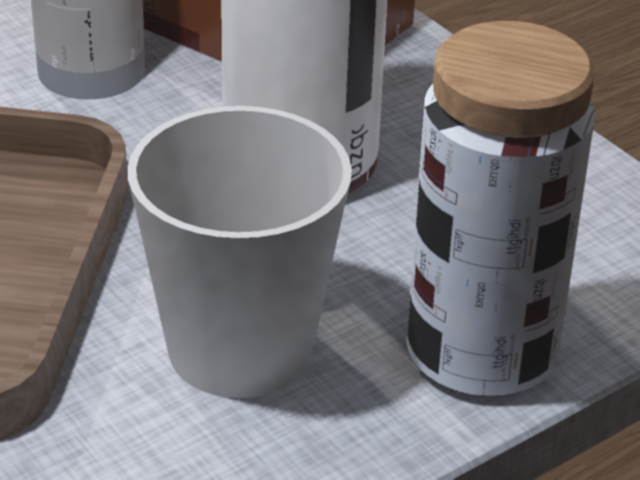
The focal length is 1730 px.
Q1. Ranking the spot at (351,33) and the jar at (499,205) by distance from the camera, which comes out farther?
A1. the spot at (351,33)

Q2. which one is more distant the cup at (239,281) or the spot at (4,243)
A2. the spot at (4,243)

Q3. Guess how far the spot at (586,102) is from the lens. (in mm)
A3. 594 mm

Q4. I'd like to know which is nearer the camera: the spot at (16,275) or the spot at (469,224).
A4. the spot at (469,224)

